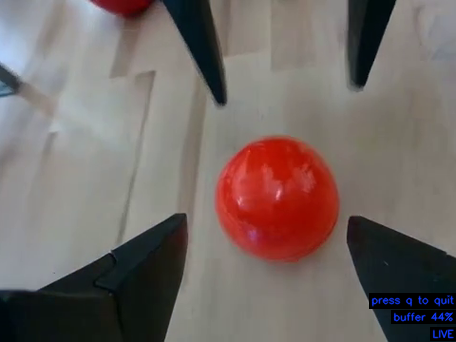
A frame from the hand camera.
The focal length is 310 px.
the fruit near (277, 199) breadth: 5 centimetres
